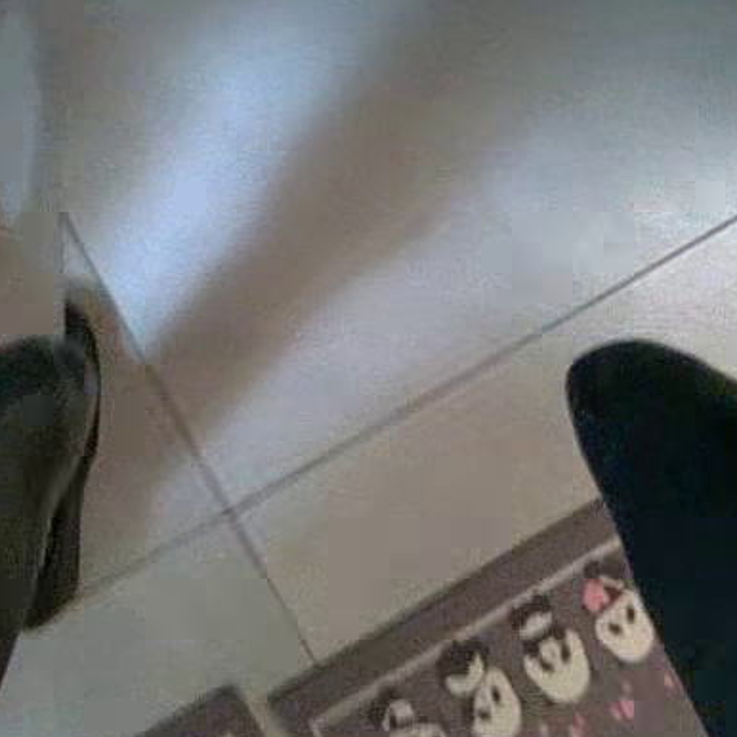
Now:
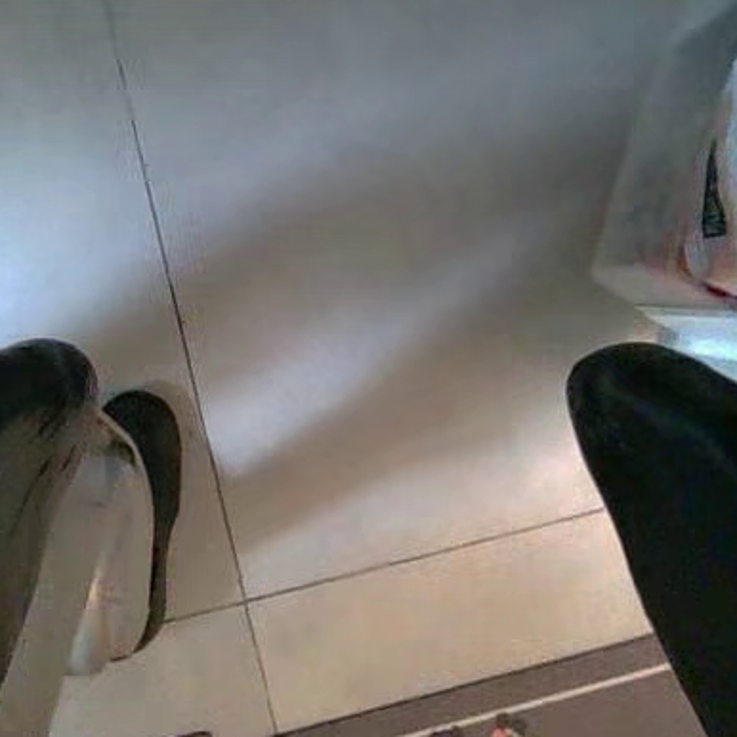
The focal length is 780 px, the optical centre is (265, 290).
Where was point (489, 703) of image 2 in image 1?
[566, 555]
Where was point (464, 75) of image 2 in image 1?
out of view
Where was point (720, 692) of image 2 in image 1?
on the gripper
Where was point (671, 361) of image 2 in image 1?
on the gripper
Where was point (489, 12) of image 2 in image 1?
out of view
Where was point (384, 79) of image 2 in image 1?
out of view
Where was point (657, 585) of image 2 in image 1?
on the gripper
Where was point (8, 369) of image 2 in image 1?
on the gripper
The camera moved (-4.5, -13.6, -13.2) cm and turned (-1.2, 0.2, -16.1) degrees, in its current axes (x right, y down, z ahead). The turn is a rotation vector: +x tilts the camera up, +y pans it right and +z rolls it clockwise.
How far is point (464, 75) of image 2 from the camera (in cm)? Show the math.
Same point in image 1: out of view, so can't triangulate
Depth ≈ 61.5 cm
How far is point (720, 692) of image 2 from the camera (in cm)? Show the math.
Same point in image 1: it moves with the camera, so can't triangulate
Depth ≈ 7.6 cm
